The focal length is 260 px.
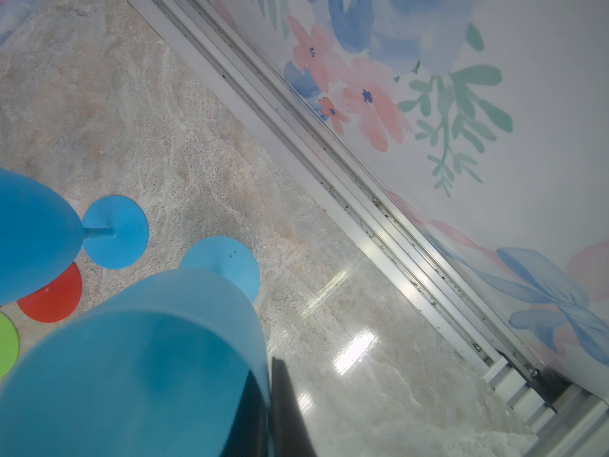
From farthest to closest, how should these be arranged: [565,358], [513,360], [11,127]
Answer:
[513,360] → [565,358] → [11,127]

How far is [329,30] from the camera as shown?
208mm

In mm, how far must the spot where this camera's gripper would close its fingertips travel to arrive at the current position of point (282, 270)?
187

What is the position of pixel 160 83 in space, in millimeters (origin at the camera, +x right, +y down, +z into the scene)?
(-159, -149, 261)

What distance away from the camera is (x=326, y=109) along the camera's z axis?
305 mm

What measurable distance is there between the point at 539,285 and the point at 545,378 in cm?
17.1

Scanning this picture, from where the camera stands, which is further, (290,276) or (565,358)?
(565,358)

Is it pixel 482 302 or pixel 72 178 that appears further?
pixel 482 302

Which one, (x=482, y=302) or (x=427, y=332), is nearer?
(x=427, y=332)

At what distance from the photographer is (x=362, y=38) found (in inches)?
7.54

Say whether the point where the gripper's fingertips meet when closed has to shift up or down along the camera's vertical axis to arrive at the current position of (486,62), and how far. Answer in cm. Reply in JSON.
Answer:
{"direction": "up", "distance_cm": 13.0}

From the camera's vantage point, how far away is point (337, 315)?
0.943ft

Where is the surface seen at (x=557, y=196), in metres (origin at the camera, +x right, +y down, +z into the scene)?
(0.146, -0.018, 0.174)

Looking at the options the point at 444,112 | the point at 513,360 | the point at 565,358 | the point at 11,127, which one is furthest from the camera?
the point at 513,360

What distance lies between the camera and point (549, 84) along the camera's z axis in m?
0.135

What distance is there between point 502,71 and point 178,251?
0.924ft

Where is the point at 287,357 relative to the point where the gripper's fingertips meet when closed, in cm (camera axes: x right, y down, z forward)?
(-0.5, 8.2, 18.7)

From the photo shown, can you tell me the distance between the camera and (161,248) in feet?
0.856

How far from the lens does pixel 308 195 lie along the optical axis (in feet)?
0.927

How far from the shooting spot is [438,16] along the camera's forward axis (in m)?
0.146

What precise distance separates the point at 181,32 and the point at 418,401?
1.540ft

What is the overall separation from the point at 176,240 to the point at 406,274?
260 millimetres

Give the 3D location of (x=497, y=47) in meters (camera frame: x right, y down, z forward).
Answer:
(0.091, -0.081, 0.138)

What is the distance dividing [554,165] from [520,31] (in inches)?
2.83

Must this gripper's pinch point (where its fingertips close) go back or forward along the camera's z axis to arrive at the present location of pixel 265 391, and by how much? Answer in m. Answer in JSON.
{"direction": "back", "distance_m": 0.018}

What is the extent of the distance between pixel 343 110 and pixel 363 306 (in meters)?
0.199

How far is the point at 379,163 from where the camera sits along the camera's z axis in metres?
0.303
